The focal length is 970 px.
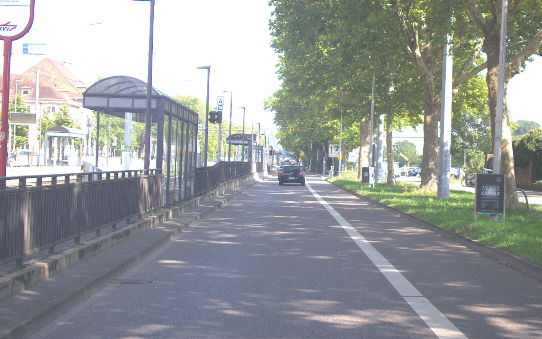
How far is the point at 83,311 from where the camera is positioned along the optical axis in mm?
9986

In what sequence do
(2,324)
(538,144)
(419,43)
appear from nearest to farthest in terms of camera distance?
(2,324)
(419,43)
(538,144)

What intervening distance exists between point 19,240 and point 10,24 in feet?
7.84

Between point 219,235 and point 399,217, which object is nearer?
point 219,235

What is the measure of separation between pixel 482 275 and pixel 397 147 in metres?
47.3

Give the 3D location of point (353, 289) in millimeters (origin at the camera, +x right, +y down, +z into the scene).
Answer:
(1021, 1488, 11728)

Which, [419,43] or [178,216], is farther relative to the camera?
[419,43]

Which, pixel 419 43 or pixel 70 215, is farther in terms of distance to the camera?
pixel 419 43

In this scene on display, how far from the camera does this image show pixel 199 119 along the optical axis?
27771 mm

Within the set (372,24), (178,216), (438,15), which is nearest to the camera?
(178,216)

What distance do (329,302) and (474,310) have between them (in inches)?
61.7

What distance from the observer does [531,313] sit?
9.94 metres

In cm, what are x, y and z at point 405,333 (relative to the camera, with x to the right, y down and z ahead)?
(123, 150, 875)

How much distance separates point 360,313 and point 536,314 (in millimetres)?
1843

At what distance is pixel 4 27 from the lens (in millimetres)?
10484

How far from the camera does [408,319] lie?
957 cm

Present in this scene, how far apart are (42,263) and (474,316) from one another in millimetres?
4852

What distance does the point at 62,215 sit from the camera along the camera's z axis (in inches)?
460

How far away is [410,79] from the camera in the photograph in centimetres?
5721

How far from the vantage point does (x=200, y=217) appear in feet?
80.5

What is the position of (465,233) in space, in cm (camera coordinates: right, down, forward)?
(390, 132, 1924)

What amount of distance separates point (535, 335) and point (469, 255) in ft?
25.8

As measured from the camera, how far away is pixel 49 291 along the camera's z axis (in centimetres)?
1022
